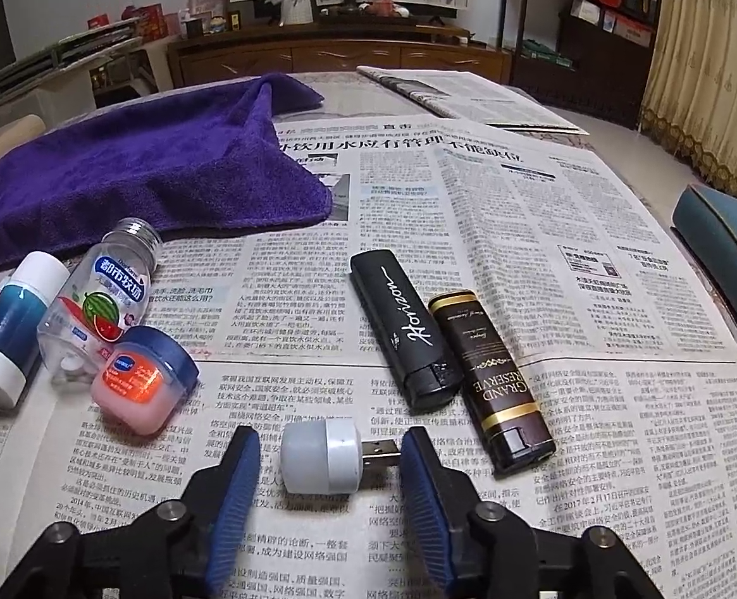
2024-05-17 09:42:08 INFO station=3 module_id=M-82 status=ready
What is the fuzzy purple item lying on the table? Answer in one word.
Towel
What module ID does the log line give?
The module ID in the log line is M-82.
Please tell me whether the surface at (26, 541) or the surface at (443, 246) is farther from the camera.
The surface at (443, 246)
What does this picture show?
A gripper is over a newspaper-covered table with a small white USB device between its jaws, two lighters, some small containers and a purple cloth around it.
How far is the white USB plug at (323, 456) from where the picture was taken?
10.2 cm
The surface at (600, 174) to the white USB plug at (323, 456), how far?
34.8 cm
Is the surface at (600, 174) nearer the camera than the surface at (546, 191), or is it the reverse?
The surface at (546, 191)
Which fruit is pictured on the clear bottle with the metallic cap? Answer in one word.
Watermelon
